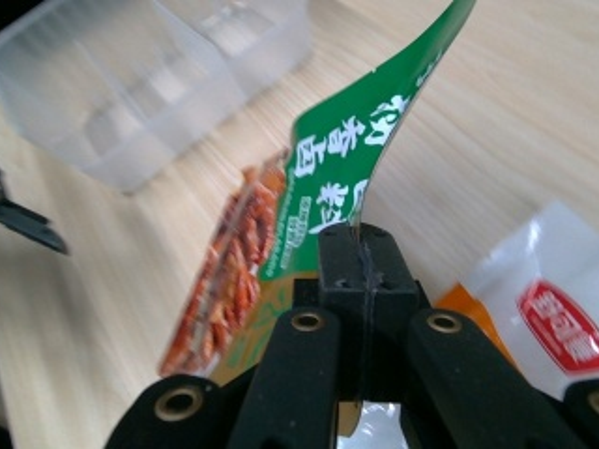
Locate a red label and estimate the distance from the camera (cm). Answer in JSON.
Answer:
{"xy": [569, 337], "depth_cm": 16.1}

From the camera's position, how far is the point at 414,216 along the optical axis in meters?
0.266

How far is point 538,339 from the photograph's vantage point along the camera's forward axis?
169mm

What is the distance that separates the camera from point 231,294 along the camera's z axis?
0.273 m

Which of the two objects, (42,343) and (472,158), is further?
(42,343)

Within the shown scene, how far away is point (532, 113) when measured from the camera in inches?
10.94

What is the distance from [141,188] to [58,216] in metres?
0.079

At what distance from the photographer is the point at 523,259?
185mm

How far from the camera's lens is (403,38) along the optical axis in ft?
1.133

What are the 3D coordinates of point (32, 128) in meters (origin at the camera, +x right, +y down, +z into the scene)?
(-0.193, -0.070, 0.298)

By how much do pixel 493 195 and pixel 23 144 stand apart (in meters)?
0.436

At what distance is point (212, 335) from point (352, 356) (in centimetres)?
20.2

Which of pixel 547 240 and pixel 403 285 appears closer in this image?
pixel 403 285

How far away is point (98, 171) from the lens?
0.303 meters

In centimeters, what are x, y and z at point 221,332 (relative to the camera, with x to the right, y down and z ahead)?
(-5.0, 6.9, 26.4)

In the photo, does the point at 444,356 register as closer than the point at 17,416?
Yes

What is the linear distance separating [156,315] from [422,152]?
0.718ft

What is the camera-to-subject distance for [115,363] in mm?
276
